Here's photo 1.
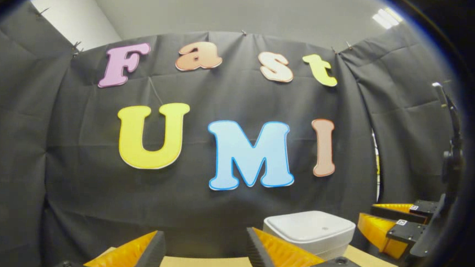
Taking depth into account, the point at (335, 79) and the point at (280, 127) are 26.7in apart.
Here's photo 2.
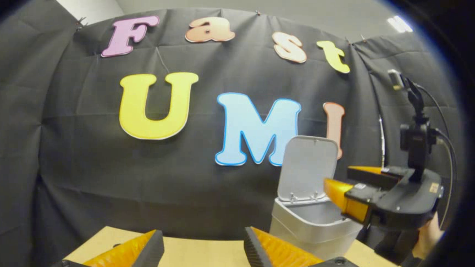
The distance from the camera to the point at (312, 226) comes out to 11.2in.
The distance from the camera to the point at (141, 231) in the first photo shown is 23.1in.
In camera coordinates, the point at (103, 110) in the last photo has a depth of 23.3in.
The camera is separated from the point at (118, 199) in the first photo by 23.4in.
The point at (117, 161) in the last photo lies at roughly 23.0in from the camera.
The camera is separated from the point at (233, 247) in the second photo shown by 22.9in.
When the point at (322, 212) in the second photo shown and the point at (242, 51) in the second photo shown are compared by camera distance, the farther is the point at (242, 51) in the second photo shown.
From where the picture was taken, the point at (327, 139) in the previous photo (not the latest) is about 34.2in away.
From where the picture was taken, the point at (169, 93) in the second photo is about 26.9in away.
